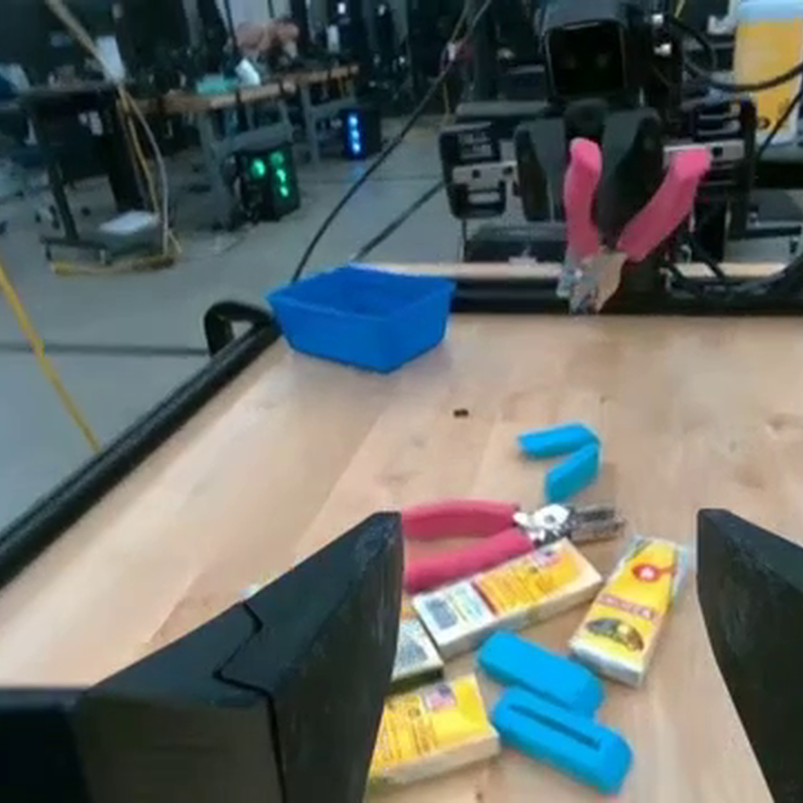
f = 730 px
### How much should the hand move in the plane normal to the approach direction to point right at the yellow pack located at <614, 639> (cm)? Digits only. Count left and down as positive.
-5.1, 15.5

### Check the wrist cam and decide if the hand goes up or down to aim at the light-blue eraser located at <520, 665>.
down

### The yellow pack located at <614, 639> is how far from the camera (cm)? Digits only.
32.8

### Tell me how much farther the gripper must advance to line up with the light-blue eraser located at <520, 665>. I need it in cm. Digits only.
16.6

